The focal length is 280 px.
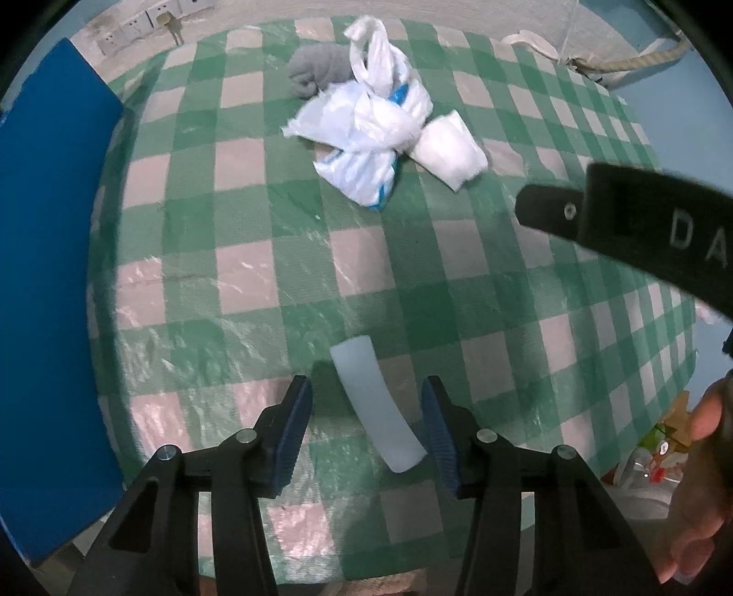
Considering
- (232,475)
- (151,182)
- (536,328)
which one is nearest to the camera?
(232,475)

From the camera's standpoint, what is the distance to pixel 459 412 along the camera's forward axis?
8.8 cm

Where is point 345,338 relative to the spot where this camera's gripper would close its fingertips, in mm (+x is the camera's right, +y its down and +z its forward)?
(-9, -21, 8)

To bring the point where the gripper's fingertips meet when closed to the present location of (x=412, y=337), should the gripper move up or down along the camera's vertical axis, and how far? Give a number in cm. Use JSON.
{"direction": "up", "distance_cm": 2.0}

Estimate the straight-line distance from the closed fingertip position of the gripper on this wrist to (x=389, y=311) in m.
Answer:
0.039

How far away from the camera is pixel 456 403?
0.141m

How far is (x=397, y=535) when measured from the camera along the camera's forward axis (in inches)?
4.75

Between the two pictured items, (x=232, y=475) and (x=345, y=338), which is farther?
(x=345, y=338)

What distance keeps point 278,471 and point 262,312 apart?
0.082 meters

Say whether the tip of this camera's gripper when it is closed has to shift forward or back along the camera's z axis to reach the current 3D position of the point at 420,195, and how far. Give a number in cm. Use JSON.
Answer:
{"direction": "forward", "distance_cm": 2.4}

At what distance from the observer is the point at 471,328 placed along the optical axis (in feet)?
0.488

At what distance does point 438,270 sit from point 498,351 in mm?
59

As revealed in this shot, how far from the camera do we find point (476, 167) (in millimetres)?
132

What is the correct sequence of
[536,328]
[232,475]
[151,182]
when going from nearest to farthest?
[232,475], [151,182], [536,328]

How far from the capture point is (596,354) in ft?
0.509

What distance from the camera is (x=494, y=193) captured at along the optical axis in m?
0.162

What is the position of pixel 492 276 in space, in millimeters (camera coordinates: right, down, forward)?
(77, -20, 155)

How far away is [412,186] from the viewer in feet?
0.505

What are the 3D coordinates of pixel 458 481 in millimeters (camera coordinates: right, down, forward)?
(26, 47, 63)

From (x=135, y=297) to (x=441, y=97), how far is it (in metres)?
0.239

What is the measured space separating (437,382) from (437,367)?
3.6cm

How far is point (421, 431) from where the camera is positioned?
13.6cm

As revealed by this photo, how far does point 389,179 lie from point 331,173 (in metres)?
0.032

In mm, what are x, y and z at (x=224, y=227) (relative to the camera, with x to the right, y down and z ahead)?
(-73, -43, 131)

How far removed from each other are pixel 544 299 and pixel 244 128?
221 millimetres

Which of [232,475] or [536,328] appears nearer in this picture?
[232,475]
